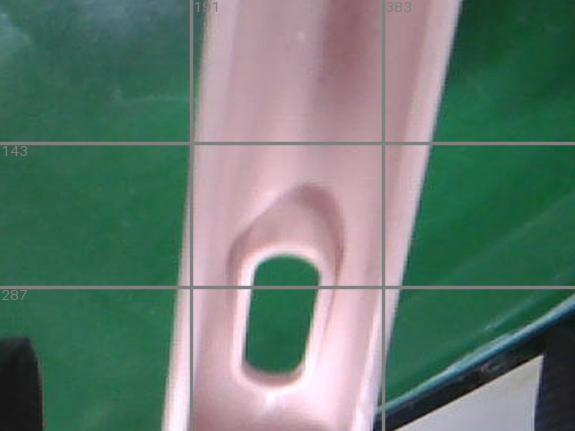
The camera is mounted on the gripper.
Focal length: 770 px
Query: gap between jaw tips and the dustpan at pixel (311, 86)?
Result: about 2.0 inches
